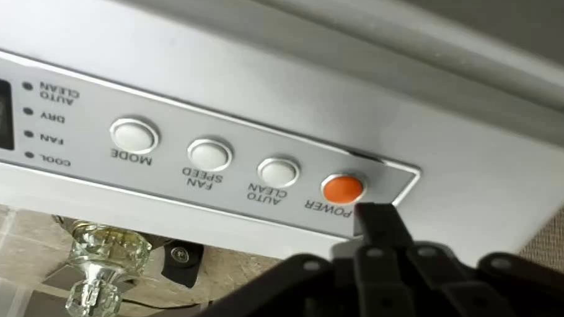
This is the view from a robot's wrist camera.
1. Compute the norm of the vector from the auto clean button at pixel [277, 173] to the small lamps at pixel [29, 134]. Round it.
8 cm.
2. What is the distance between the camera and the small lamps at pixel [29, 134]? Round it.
15 cm.
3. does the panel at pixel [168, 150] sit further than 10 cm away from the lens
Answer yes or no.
Yes.
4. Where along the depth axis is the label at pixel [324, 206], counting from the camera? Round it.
18 cm.
